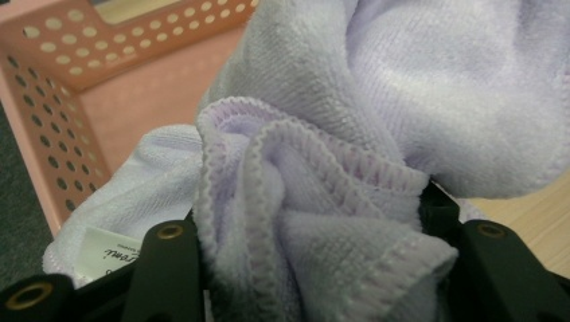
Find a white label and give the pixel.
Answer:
(108, 252)

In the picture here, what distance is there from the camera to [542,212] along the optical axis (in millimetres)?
280

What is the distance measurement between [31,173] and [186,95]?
13.3 centimetres

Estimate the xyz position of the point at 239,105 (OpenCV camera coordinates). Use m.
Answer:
(-0.013, -0.017, 0.087)

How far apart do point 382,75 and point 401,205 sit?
0.035 m

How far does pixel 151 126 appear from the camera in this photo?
26.0 centimetres

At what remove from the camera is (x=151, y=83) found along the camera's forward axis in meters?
0.268

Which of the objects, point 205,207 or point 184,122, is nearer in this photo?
point 205,207

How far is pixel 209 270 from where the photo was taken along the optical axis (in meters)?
0.070

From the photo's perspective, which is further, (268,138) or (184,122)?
(184,122)

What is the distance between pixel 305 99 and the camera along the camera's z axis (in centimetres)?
7.7

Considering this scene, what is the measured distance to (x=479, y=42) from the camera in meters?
0.074

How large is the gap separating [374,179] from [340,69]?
0.098ft

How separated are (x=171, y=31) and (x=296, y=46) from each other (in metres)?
0.225

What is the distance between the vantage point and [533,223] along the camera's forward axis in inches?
10.89

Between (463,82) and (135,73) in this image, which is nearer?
(463,82)

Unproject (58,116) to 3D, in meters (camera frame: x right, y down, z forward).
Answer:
(-0.168, -0.034, 0.214)

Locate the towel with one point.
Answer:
(316, 175)

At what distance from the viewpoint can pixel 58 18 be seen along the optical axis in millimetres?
202
